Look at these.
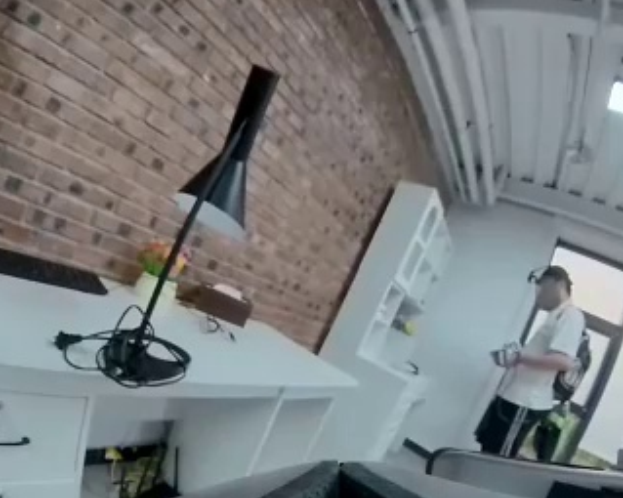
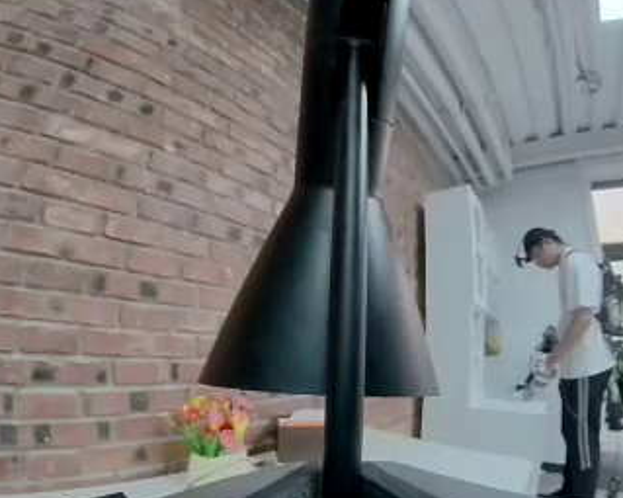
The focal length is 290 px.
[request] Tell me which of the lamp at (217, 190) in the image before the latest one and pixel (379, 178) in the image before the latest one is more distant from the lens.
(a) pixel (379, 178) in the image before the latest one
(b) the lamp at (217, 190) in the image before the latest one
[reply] (a) pixel (379, 178) in the image before the latest one
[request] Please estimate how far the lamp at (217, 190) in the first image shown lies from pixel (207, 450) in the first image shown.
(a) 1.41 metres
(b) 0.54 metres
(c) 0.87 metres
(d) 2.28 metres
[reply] (c) 0.87 metres
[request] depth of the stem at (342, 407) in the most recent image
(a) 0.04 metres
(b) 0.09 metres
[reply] (b) 0.09 metres
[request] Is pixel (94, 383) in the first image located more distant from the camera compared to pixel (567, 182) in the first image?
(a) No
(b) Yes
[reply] (a) No
